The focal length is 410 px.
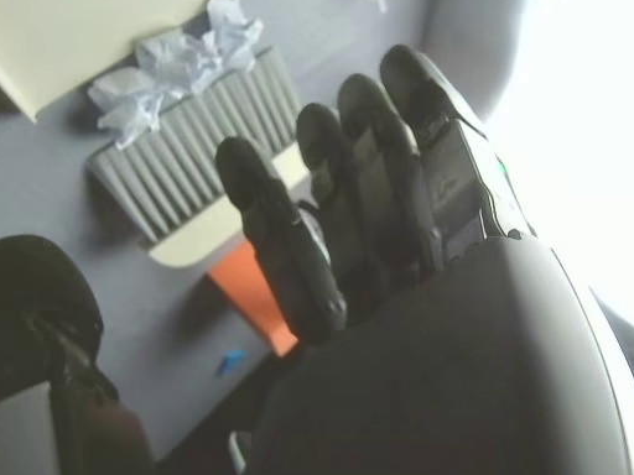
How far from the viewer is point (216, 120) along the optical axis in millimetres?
290

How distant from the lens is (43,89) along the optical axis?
21.1cm

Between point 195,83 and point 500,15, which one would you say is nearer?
point 195,83

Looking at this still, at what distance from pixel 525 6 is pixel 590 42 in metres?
0.067

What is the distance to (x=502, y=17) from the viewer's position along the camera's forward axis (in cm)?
38.8

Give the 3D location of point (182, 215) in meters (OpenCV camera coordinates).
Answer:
(-0.096, -0.015, 0.305)

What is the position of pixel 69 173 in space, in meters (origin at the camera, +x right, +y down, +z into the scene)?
(-0.144, -0.037, 0.256)

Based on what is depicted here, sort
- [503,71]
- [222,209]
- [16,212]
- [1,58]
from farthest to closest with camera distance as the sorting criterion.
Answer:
[503,71]
[222,209]
[16,212]
[1,58]

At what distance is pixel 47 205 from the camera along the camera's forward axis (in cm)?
26.0

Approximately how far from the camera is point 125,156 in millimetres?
266

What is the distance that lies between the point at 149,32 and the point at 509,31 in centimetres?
33.8

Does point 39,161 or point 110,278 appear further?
point 110,278

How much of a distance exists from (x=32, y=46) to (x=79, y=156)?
0.070 m

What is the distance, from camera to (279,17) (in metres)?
0.290

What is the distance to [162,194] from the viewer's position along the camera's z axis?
29.1 centimetres

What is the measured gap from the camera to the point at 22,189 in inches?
9.51

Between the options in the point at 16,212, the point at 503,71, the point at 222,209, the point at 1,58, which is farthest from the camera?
the point at 503,71

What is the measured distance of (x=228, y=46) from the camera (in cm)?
25.4

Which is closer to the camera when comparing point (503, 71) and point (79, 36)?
point (79, 36)

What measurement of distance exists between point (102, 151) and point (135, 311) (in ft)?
0.624

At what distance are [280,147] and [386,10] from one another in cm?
16.6

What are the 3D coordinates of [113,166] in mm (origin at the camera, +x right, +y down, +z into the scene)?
(-124, -43, 265)

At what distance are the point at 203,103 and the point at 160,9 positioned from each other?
0.064 meters
